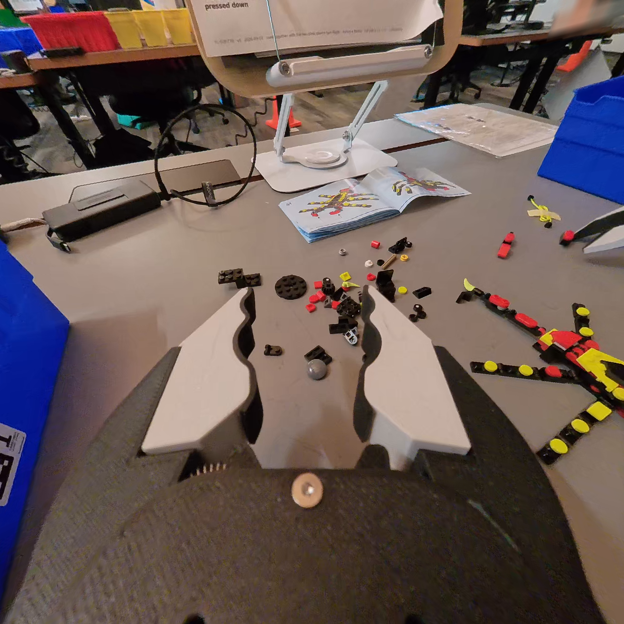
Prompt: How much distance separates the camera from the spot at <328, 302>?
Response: It's about 24.5 cm away.

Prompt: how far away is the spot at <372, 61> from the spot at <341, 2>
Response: 6.0 cm

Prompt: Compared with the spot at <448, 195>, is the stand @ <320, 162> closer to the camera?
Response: No.

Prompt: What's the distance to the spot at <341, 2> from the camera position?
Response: The depth is 28.0 cm.

